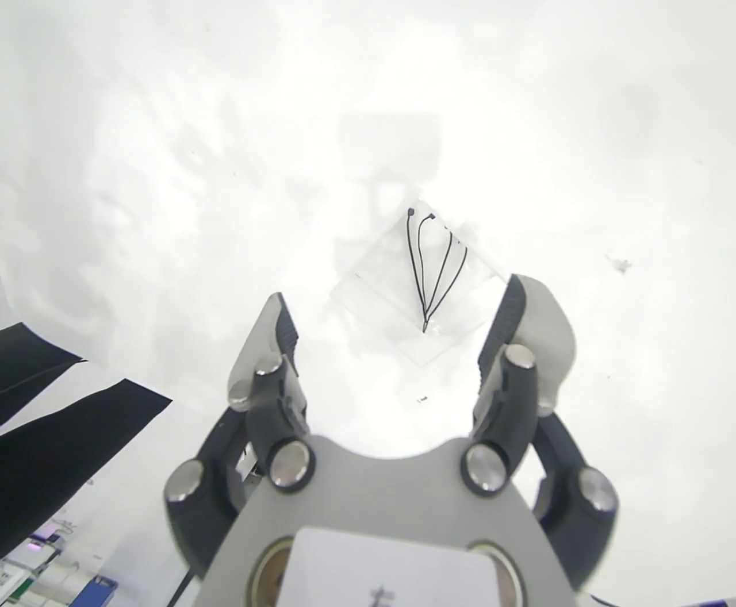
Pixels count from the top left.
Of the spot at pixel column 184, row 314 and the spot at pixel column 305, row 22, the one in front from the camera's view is the spot at pixel column 305, row 22.
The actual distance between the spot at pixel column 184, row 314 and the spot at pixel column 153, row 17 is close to 22.9 cm.
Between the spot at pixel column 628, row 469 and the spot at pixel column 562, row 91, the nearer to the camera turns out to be the spot at pixel column 562, row 91.
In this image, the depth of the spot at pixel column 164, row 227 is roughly 22.1 cm.
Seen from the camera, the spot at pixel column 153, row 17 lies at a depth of 15.9 cm.
